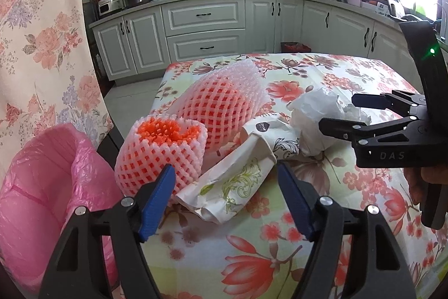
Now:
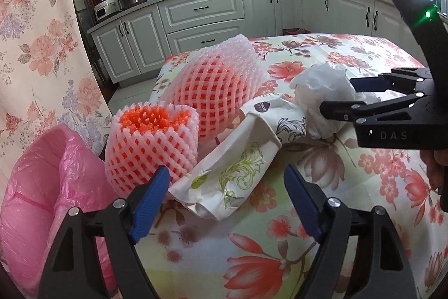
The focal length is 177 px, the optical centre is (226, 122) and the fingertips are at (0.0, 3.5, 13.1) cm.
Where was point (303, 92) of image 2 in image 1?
[298, 115]
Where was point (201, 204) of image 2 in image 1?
[206, 208]
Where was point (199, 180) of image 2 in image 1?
[207, 188]
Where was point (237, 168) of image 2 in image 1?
[238, 179]
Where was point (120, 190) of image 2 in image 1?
[129, 192]
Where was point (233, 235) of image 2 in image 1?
[230, 237]
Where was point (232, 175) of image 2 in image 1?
[234, 185]
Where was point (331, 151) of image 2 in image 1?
[319, 168]
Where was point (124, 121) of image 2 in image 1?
[142, 133]
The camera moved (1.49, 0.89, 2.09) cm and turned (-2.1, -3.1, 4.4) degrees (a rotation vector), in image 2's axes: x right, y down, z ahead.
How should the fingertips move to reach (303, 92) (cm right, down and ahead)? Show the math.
In image 1: (298, 115)
Lens distortion: too large to triangulate
Estimated depth ≈ 16.7 cm
Right of the camera ≈ 7.9 cm
Down from the camera ≈ -3.0 cm
From the fingertips = (right, down, depth) - fingertips = (7.9, -3.0, 16.7) - (0.0, 3.5, 13.1) = (7.9, -6.5, 3.6) cm
Between the fingers? no
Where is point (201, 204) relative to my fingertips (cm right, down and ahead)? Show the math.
In image 1: (206, 208)
Lens distortion: small
Corrected for the turn = (206, 208) rotated by (2.1, 3.1, -4.4) degrees = (222, 201)
Shift in x = 222 - 201 = 21 px
Pixels from centre = 222 - 226 = -4 px
Depth = (focal length · move right - pixels from centre · move ahead) / shift = (177 · 1.49 - (-4) · 2.09) / 21 = (263.73 - (-8.36)) / 21 = 272.09 / 21 = 13.0 cm
Right of the camera ≈ -2.0 cm
Down from the camera ≈ 6.5 cm
From the fingertips = (right, down, depth) - fingertips = (-2.0, 6.5, 13.0) - (0.0, 3.5, 13.1) = (-2.0, 3.0, -0.1) cm
Between the fingers? no
